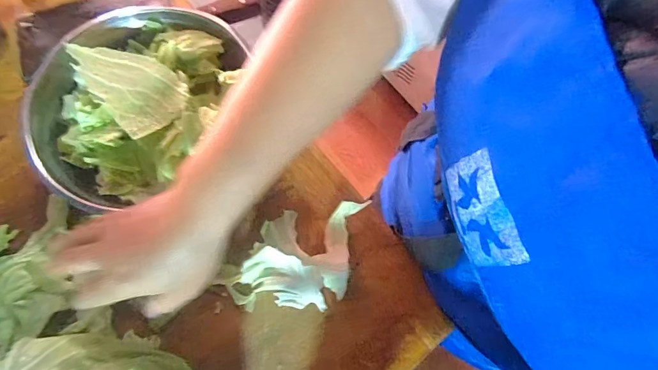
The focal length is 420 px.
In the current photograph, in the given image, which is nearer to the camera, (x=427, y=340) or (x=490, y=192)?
(x=490, y=192)

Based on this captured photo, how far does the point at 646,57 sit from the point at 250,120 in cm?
22.1

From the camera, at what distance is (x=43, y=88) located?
447 mm

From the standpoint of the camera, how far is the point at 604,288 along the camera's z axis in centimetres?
17.4

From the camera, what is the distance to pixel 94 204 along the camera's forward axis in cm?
39.9

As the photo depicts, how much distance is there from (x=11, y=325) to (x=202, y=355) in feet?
0.60

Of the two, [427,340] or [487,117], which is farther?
[427,340]

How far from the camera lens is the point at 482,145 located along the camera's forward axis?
0.21 m

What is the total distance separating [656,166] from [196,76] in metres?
0.43

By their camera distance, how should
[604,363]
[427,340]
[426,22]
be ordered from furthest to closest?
[427,340]
[426,22]
[604,363]

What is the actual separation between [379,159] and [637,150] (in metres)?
1.17

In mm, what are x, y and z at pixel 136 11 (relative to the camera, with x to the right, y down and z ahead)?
(-215, -195, 469)

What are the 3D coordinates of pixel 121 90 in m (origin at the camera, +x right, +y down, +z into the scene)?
(-0.213, -0.097, 0.429)

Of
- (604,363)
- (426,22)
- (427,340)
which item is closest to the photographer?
(604,363)

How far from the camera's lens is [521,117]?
0.632ft

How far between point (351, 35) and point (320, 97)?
1.82 inches

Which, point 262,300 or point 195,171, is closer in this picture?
point 195,171

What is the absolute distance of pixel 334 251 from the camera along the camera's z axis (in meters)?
0.43

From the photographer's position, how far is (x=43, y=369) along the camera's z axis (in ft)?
1.08

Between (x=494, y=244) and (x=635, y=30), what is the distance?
11.2cm

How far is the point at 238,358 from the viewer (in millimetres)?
413

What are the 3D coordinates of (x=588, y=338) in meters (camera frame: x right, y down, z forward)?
(0.118, 0.070, 0.191)

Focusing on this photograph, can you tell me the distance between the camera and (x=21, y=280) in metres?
0.40
